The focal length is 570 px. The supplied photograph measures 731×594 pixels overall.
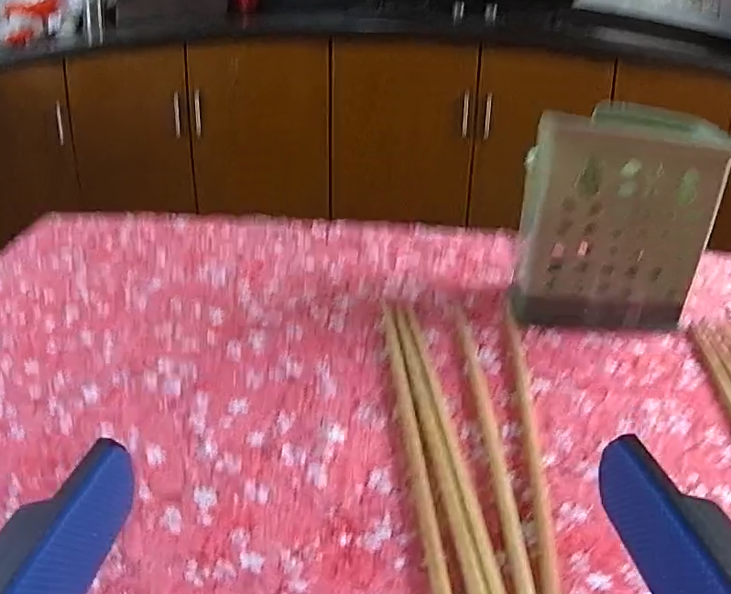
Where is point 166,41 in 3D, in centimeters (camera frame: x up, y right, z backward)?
(66.2, -52.0, -129.5)

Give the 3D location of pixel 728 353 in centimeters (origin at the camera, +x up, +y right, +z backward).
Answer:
(-4.1, 25.8, -33.9)

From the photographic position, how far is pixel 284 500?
241 millimetres

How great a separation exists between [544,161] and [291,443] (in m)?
0.212

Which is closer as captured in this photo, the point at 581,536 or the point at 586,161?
the point at 581,536

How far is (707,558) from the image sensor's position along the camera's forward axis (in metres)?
0.066

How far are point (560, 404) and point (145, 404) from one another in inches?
9.10

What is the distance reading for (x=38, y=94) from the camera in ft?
4.445

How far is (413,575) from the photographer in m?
0.208

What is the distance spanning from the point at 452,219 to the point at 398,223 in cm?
15.1

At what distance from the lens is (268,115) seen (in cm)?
139.8

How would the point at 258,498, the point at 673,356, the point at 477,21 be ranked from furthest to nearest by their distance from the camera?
1. the point at 477,21
2. the point at 673,356
3. the point at 258,498

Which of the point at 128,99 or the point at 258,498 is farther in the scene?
the point at 128,99

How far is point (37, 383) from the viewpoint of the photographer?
29.8 centimetres

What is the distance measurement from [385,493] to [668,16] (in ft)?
7.063

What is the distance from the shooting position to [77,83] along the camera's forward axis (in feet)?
4.404

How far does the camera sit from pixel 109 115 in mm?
1388
